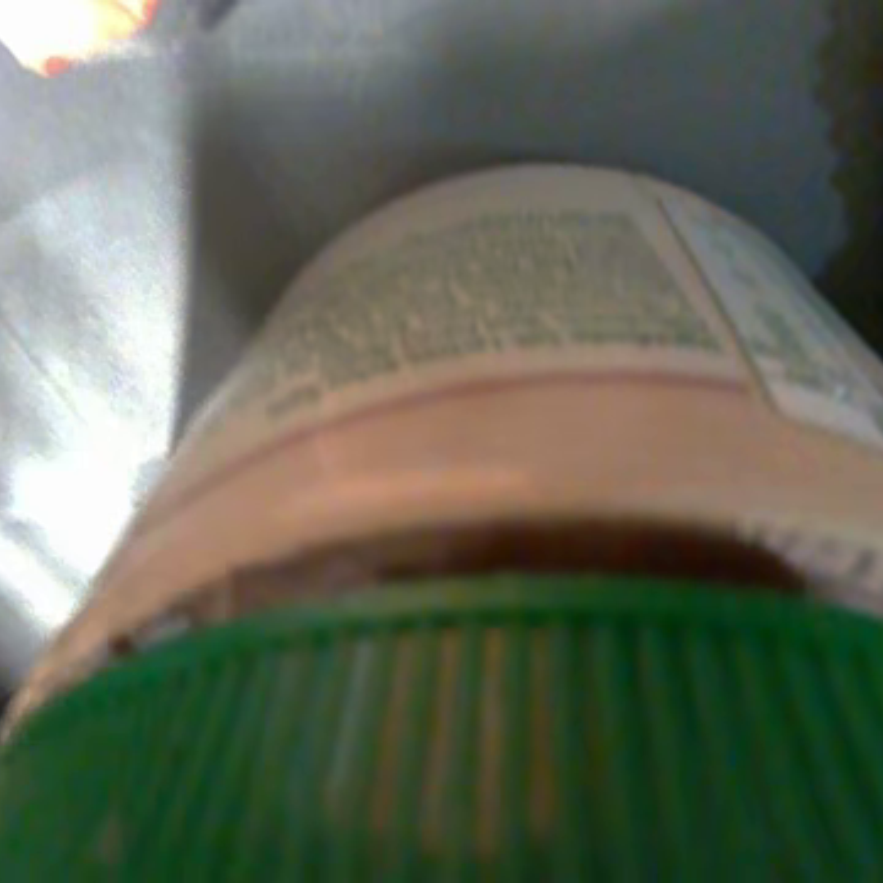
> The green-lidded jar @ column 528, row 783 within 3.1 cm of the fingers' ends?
No.
